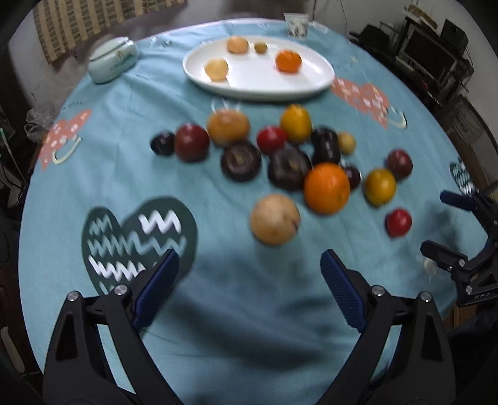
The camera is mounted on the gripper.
the white plate distance from lens ... 26.0 cm.
the pale yellow fruit at pixel column 275, row 218 measured width ... 3.8 cm.
depth to the brown fruit at pixel column 227, row 127 ... 17.6 cm.
